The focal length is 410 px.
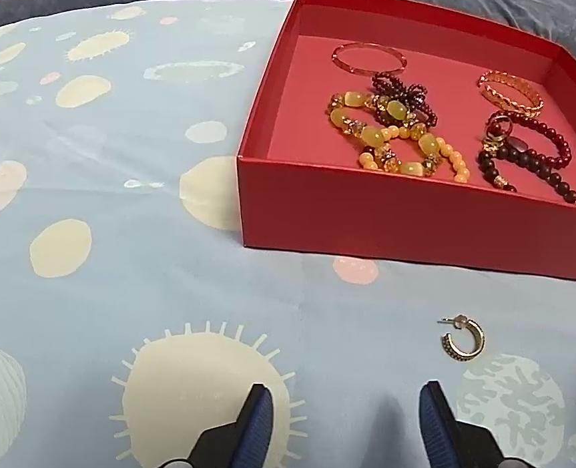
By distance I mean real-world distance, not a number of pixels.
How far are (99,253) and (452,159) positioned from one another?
0.638 ft

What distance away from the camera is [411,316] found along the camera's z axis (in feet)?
0.521

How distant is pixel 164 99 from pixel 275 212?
0.492 feet

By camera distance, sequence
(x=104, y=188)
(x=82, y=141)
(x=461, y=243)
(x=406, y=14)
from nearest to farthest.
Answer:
1. (x=461, y=243)
2. (x=104, y=188)
3. (x=82, y=141)
4. (x=406, y=14)

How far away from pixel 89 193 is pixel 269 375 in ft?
0.441

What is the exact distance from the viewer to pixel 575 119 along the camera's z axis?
271mm

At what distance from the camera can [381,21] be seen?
1.021ft

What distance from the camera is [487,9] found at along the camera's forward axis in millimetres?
725

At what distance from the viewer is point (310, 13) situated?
313 millimetres

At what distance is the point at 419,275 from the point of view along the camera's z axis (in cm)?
17.2

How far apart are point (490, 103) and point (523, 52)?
8.7cm

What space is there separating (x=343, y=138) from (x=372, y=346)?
12.8cm

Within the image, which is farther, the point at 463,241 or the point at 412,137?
the point at 412,137

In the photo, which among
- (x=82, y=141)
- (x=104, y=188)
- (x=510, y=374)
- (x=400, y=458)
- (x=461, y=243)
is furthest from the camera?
(x=82, y=141)

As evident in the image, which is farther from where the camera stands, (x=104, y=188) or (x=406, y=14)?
(x=406, y=14)

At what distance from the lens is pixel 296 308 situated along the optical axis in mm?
160

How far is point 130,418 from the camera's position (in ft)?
0.419

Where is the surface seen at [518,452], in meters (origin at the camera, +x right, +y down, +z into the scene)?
(0.086, 0.081, 0.120)

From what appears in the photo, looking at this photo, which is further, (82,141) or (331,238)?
(82,141)

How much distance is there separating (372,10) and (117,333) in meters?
0.306

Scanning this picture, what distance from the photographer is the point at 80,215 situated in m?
0.189

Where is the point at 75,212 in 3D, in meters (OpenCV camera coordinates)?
(-0.109, -0.014, 0.189)

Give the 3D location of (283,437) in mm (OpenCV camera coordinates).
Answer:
(-3, 68, 127)
